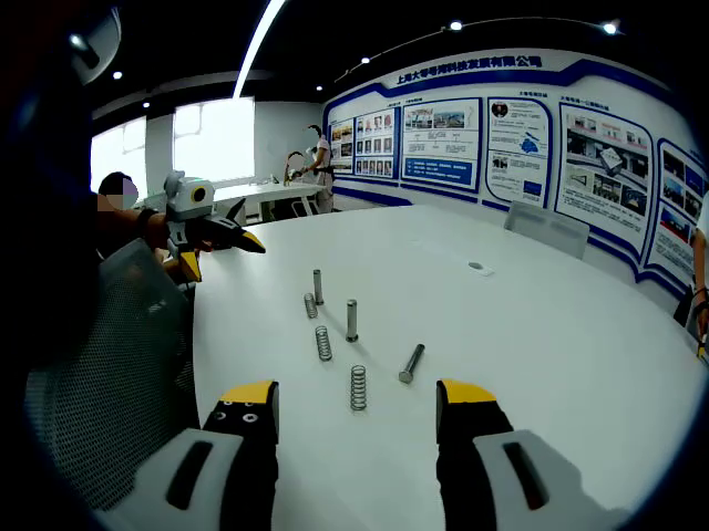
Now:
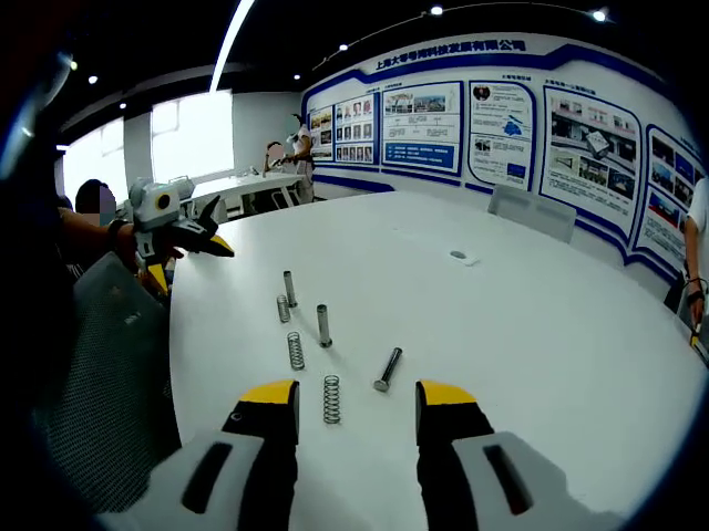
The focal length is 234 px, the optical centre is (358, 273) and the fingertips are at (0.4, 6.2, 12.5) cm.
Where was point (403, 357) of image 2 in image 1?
[425, 353]
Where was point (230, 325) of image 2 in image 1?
[256, 318]
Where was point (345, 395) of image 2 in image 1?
[370, 385]
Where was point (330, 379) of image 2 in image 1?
[357, 370]
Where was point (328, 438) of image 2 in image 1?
[353, 424]
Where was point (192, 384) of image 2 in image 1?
[214, 371]
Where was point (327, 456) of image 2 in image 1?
[350, 442]
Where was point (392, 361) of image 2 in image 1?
[416, 355]
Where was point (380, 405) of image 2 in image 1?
[403, 396]
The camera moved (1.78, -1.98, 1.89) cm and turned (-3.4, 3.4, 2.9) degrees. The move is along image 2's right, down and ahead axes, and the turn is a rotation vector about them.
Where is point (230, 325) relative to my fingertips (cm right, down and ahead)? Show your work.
Same point in image 1: (256, 318)
Lens distortion: too large to triangulate
Estimated depth ≈ 30.1 cm
Right of the camera ≈ -18.7 cm
Down from the camera ≈ 7.7 cm
Offset = (right, down, depth) - fingertips = (-18.7, 7.7, 30.1) - (0.4, 6.2, 12.5) = (-19.1, 1.5, 17.6) cm
Would closing now pinch that exact spot? no
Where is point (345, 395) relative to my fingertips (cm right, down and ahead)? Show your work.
Same point in image 1: (370, 385)
Lens distortion: too large to triangulate
Estimated depth ≈ 21.7 cm
Right of the camera ≈ -1.4 cm
Down from the camera ≈ 12.6 cm
Offset = (right, down, depth) - fingertips = (-1.4, 12.6, 21.7) - (0.4, 6.2, 12.5) = (-1.8, 6.4, 9.2) cm
Would closing now pinch that exact spot? no
